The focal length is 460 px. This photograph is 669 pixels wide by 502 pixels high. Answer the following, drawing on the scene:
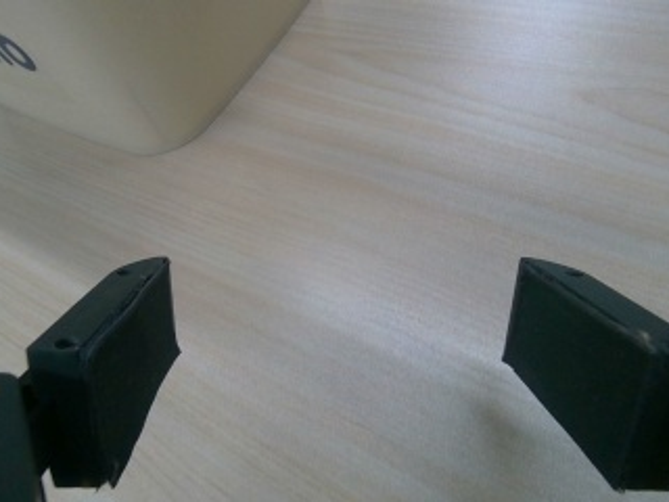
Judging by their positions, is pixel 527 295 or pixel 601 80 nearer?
pixel 527 295

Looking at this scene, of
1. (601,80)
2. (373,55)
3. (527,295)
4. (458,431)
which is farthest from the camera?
(373,55)

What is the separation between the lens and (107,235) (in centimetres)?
16.9

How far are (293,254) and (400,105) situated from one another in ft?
0.246

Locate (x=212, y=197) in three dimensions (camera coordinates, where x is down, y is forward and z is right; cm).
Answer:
(-2.0, 17.1, -4.7)

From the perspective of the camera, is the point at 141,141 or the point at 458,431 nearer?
the point at 458,431

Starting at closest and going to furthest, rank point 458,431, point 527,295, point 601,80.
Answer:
point 527,295
point 458,431
point 601,80

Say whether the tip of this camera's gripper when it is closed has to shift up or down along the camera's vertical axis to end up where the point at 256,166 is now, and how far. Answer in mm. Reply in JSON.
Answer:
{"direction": "up", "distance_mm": 39}

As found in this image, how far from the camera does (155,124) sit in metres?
0.170

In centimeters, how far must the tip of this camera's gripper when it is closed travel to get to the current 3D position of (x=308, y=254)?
4.1

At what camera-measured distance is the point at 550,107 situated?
0.169m

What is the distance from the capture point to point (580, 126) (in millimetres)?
163

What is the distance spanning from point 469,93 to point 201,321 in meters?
0.130

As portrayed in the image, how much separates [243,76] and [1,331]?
139 mm

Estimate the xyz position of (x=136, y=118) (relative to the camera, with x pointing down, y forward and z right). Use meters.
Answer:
(-0.050, 0.167, -0.075)

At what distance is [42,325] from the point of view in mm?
153

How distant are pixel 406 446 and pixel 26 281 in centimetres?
14.8

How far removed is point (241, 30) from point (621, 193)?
0.494 ft

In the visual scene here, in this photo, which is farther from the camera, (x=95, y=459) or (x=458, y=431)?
(x=458, y=431)

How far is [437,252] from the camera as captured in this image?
14.7 centimetres

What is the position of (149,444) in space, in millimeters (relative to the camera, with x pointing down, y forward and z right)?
(56, 128, -54)

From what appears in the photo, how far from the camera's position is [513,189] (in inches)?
6.07

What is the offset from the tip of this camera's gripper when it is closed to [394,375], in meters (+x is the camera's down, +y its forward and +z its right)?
(0.028, 0.017, 0.017)

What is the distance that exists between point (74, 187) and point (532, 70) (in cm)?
19.1

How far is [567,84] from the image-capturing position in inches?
6.83

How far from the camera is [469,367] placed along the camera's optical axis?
0.128 metres

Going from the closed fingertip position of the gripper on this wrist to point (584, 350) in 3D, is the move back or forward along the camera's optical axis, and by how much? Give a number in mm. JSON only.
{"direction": "back", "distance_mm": 37}
